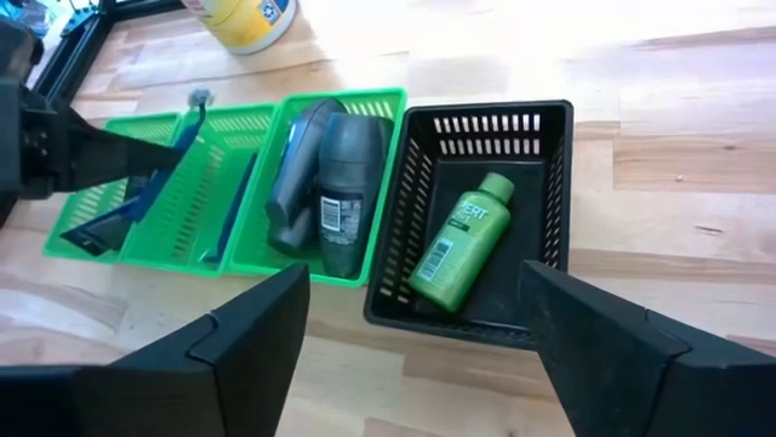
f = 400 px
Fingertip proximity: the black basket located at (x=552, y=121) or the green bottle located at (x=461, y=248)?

the green bottle

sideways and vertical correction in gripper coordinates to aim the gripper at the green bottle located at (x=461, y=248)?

right: 3.9 cm, then down: 5.6 cm

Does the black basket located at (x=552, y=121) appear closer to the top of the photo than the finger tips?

yes

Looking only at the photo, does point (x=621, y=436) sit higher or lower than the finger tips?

lower

